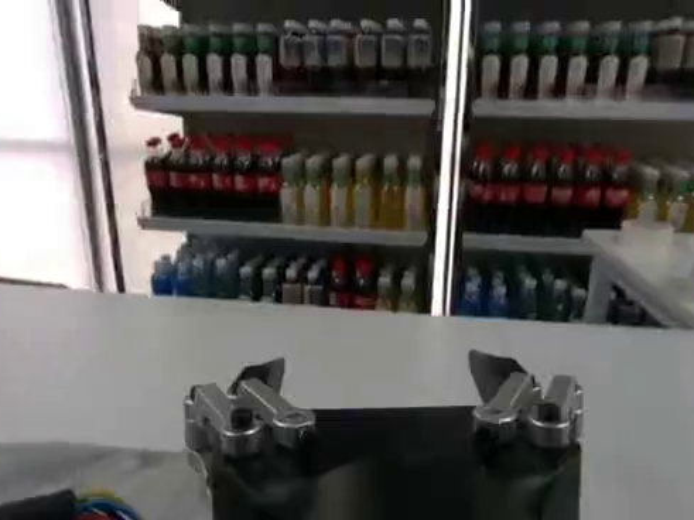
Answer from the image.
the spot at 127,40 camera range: 1.99 m.
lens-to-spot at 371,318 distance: 0.59 m.
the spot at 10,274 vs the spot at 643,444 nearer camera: The spot at 643,444.
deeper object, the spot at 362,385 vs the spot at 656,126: The spot at 656,126.
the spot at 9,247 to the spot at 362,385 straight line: 2.60 m.
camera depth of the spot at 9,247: 2.40 m.
